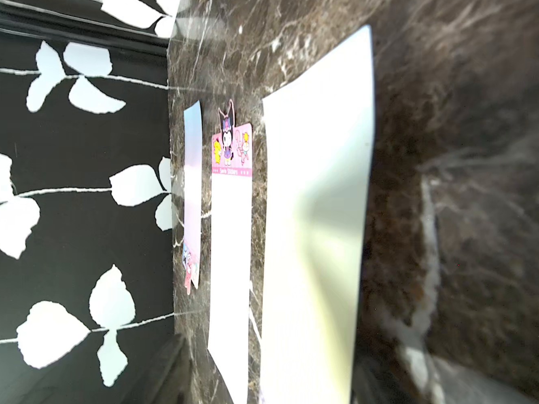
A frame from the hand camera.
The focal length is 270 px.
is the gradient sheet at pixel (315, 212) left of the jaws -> No.
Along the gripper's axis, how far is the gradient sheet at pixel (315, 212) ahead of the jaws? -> Approx. 0.044 metres.
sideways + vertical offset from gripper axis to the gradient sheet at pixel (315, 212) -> Right by 0.023 metres / up by 0.023 metres.
